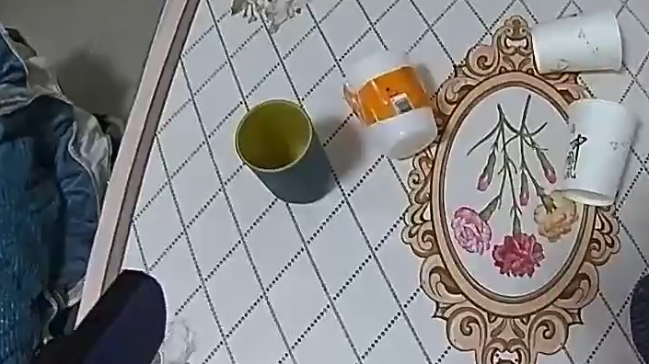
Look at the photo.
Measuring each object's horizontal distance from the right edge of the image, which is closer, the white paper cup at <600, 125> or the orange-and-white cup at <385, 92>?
The white paper cup.
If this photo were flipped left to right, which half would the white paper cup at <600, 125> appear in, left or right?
Left.
